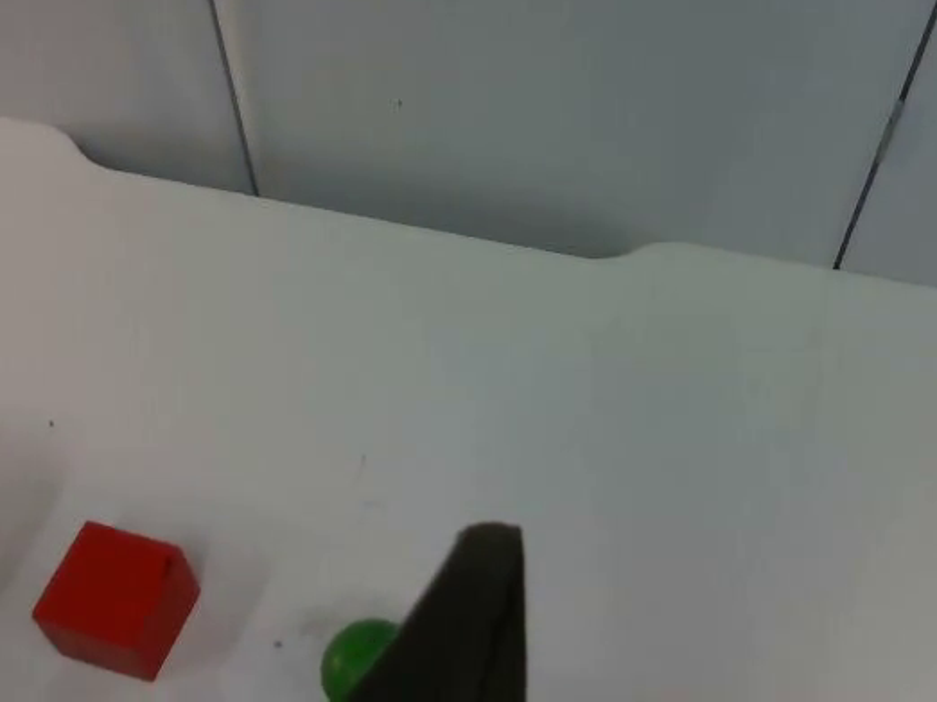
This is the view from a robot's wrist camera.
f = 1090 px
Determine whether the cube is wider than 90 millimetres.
Nope.
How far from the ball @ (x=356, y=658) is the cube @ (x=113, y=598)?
Around 112 millimetres.
